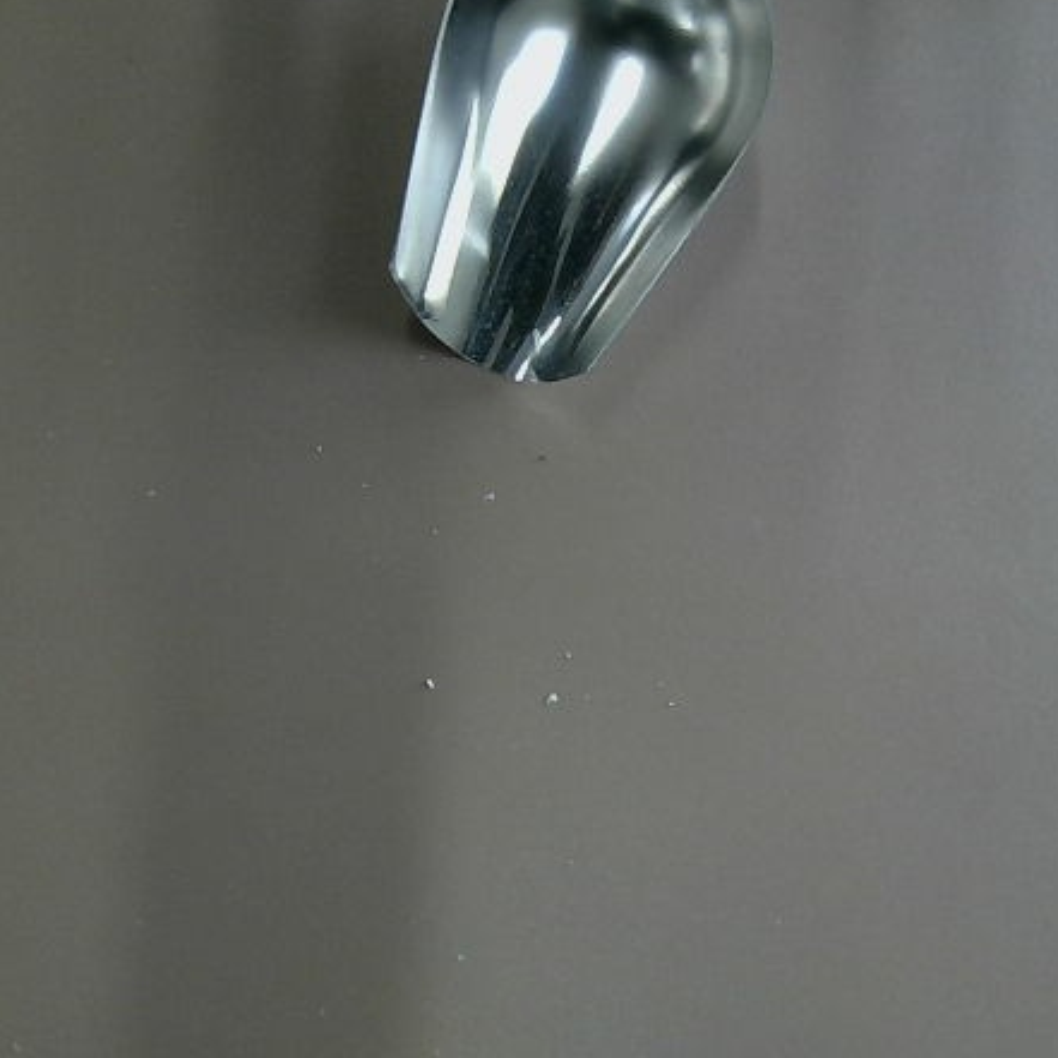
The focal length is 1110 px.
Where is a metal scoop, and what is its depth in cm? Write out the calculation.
Position in the image: (605, 44)
Edges: (429, 98), (727, 173)
Apparent span = √((727 − 429)² + (173 − 98)²) = 307 px
Real span ≈ 9.1 cm
Distance = focal length × real span ÷ apparent span = 1110 × 9.1 ÷ 307 = 32.9 cm
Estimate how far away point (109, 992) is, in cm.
34.7
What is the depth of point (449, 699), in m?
0.355
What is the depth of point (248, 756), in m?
0.351
